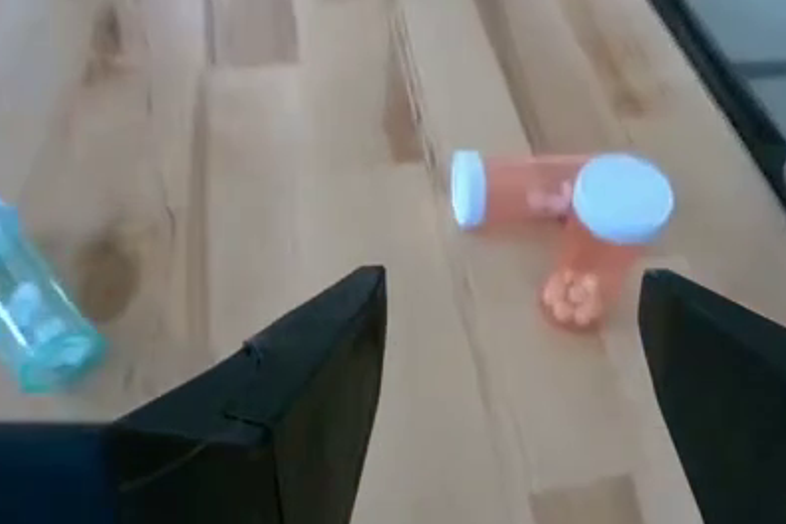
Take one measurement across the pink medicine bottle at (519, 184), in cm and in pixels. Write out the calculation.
True size ~ 2.3 cm
Edges: (519, 157), (519, 221)
Size in the image = 221 - 157 = 64 px
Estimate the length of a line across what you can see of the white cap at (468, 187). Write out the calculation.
True size ~ 2.8 cm
Edges: (468, 151), (468, 229)
Size in the image = 229 - 151 = 78 px
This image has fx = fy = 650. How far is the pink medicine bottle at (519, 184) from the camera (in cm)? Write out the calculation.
Depth = focal length * true size / size in the image = 650 * 2.3 / 64 = 23.4 cm
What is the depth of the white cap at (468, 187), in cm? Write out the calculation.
Depth = focal length * true size / size in the image = 650 * 2.8 / 78 = 23.3 cm
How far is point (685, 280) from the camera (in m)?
0.101
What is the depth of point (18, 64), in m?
0.264
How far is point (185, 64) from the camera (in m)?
0.274
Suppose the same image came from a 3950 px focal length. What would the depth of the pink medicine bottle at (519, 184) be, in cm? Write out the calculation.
Depth = focal length * true size / size in the image = 3950 * 2.3 / 64 = 142.0 cm
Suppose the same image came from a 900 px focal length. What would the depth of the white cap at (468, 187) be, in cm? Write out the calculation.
Depth = focal length * true size / size in the image = 900 * 2.8 / 78 = 32.3 cm
